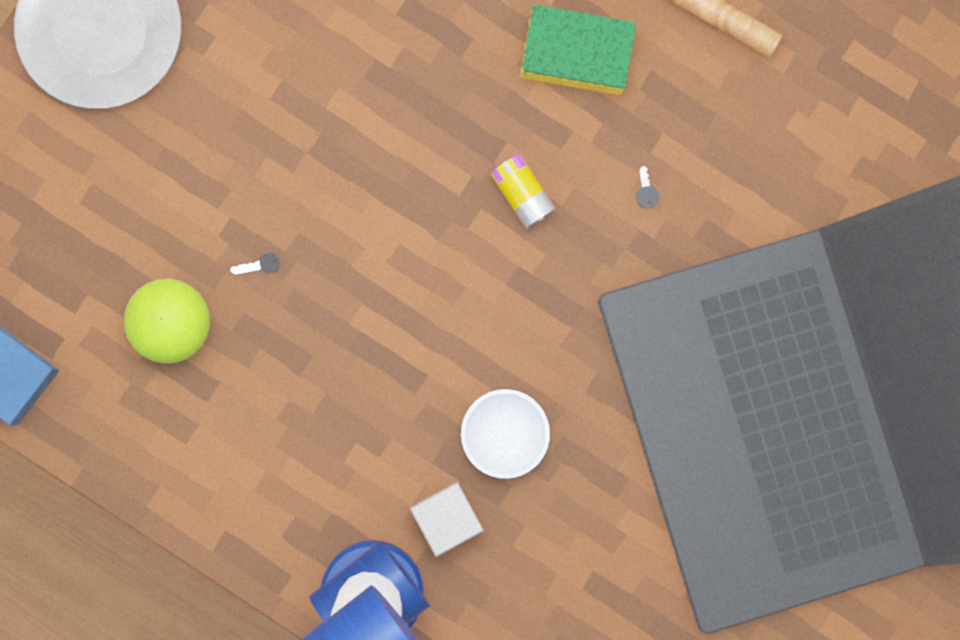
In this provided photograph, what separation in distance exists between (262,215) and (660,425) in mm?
418

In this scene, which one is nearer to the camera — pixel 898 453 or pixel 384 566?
pixel 384 566

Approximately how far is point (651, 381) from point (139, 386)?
473 mm

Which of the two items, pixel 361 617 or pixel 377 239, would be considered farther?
pixel 377 239

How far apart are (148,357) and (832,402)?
0.63 meters

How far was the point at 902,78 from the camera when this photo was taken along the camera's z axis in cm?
164.7

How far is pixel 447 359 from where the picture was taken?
5.297 feet

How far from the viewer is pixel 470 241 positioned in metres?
1.62

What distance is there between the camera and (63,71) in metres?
1.61

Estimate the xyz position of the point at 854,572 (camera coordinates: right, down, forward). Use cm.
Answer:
(34.6, 23.3, 160.2)

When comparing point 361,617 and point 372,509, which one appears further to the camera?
point 372,509

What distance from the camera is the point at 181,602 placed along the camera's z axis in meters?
2.41

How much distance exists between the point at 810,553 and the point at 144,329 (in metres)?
0.64

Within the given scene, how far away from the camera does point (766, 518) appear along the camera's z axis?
160.3 centimetres

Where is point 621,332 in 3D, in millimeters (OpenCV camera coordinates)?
(131, 12, 1610)

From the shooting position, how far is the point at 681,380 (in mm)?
1609

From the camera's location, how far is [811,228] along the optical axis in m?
1.64
